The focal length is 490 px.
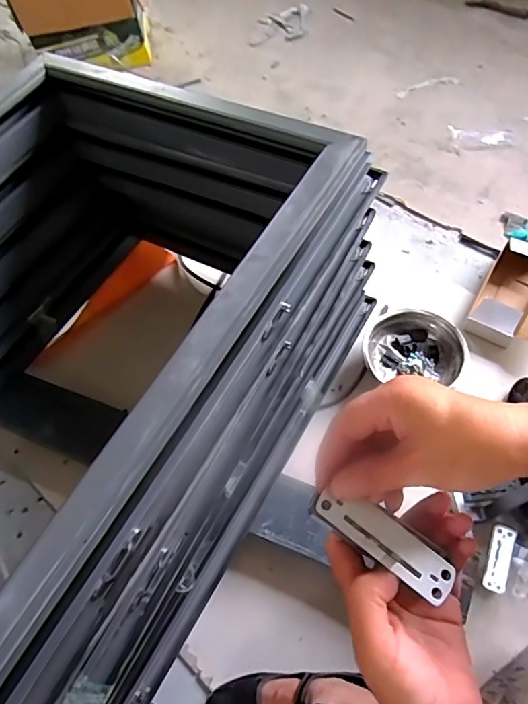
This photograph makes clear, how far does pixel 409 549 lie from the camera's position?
28.9cm

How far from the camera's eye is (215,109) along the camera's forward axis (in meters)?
0.658

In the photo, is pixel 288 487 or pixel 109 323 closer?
pixel 288 487

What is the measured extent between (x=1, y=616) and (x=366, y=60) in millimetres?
1641

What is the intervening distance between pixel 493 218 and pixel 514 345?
0.360 metres

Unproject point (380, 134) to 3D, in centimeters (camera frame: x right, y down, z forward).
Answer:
(31.6, -58.6, 132.1)

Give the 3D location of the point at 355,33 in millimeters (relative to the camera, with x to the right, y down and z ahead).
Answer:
(296, -1016, 1588)

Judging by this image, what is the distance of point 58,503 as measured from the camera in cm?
83.7

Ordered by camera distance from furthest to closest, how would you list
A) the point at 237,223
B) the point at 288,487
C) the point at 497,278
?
the point at 497,278, the point at 237,223, the point at 288,487

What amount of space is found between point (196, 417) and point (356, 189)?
38.7cm

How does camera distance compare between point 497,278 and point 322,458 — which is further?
point 497,278

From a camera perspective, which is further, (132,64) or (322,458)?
(132,64)

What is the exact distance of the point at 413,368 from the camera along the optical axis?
0.891 meters

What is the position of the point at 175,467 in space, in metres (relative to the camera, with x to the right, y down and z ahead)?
(-0.081, 0.108, 0.451)

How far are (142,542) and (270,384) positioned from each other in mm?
231

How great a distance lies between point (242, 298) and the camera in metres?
0.483

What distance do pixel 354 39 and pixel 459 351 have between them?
3.964ft

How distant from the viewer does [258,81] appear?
1524 millimetres

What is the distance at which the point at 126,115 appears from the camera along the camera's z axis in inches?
28.98

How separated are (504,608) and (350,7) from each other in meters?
1.857

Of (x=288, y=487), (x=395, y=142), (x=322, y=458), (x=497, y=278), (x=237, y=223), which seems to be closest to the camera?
(x=322, y=458)

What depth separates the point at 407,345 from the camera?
0.914 meters

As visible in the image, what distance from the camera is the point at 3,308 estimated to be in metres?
0.869
